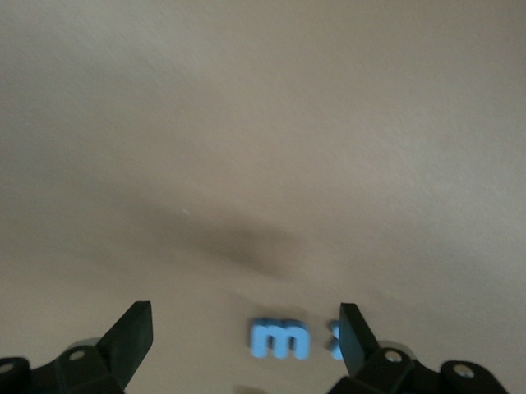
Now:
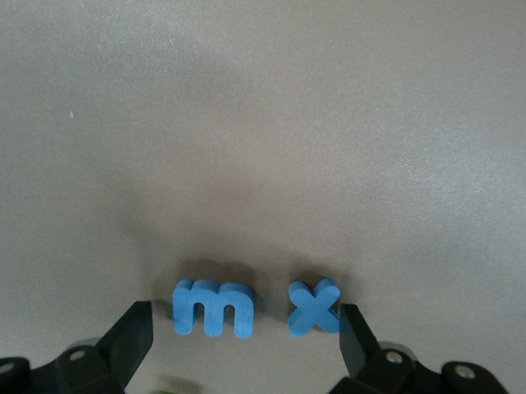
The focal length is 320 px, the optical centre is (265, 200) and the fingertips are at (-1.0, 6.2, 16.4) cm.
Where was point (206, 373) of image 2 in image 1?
[273, 385]
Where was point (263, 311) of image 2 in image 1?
[315, 339]
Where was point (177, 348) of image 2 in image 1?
[253, 367]
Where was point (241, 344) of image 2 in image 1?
[298, 363]
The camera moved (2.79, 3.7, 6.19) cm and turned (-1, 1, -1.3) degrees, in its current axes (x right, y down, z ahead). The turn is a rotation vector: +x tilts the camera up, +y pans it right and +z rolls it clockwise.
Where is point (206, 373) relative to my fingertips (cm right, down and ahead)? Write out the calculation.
Same point in image 1: (273, 385)
Lens distortion: small
With the camera's turn undone = (273, 385) rotated by (1, -1, 1.3) degrees = (263, 378)
Shift in x = 263 - 206 = 57 px
Pixels from centre = 263 - 265 = -2 px
Depth = (focal length × move right - pixels from centre × move ahead) / shift = (320 × 2.79 - (-2) × 6.19) / 57 = (892.8 - (-12.38)) / 57 = 905.18 / 57 = 15.9 cm
Right of the camera = (x - centre x) × depth / focal length = (206 - 265) × 15.9 / 320 = -2.9 cm
Down from the camera = (y - centre y) × depth / focal length = (373 - 200) × 15.9 / 320 = 8.6 cm
From the fingertips = (right, down, depth) - fingertips = (-2.9, 8.6, 15.9) - (-1.0, 6.2, 16.4) = (-1.9, 2.4, -0.5) cm
Between the fingers? no
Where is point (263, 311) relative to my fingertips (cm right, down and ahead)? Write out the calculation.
Same point in image 1: (315, 339)
Lens distortion: small
With the camera's turn undone = (315, 339) rotated by (1, -1, 1.3) degrees = (306, 333)
Shift in x = 306 - 263 = 43 px
Pixels from centre = 306 - 265 = 41 px
Depth = (focal length × move right - pixels from centre × move ahead) / shift = (320 × 2.79 - 41 × 6.19) / 43 = (892.8 - 253.79) / 43 = 639.01 / 43 = 14.9 cm
Right of the camera = (x - centre x) × depth / focal length = (263 - 265) × 14.9 / 320 = -0.1 cm
Down from the camera = (y - centre y) × depth / focal length = (311 - 200) × 14.9 / 320 = 5.2 cm
From the fingertips = (right, down, depth) - fingertips = (-0.1, 5.2, 14.9) - (-1.0, 6.2, 16.4) = (0.9, -1.0, -1.5) cm
Between the fingers? maybe
